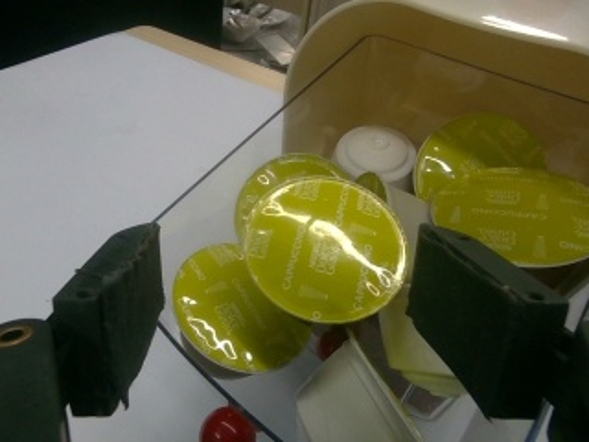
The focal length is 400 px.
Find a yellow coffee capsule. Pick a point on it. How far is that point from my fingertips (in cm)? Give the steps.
Where the fingertips would meet: at (281, 244), depth ≈ 11.2 cm
Yellow coffee capsule: at (324, 238), depth ≈ 12.6 cm
Ahead = object depth - fingertip depth = 12.6 - 11.2 = 1.4 cm
Right of the fingertips ≈ 1.5 cm
Down from the fingertips ≈ -0.1 cm
Distance = √(ahead² + right² + down²) = √(1.4² + 1.5² + (-0.1)²) = 2.1 cm
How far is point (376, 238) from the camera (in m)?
0.125
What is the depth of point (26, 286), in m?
0.288
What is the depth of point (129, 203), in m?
0.356
